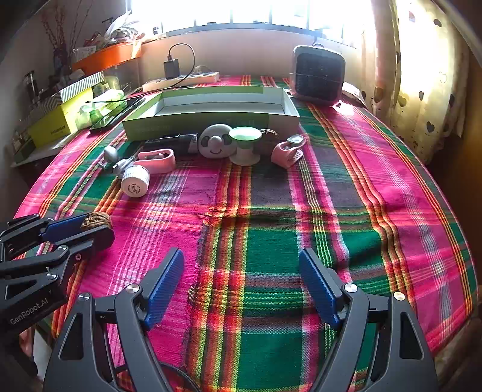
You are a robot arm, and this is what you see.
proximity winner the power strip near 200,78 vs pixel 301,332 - pixel 301,332
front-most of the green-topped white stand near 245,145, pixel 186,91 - the green-topped white stand near 245,145
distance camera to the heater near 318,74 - 28.7cm
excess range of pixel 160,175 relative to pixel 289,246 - 5.2cm
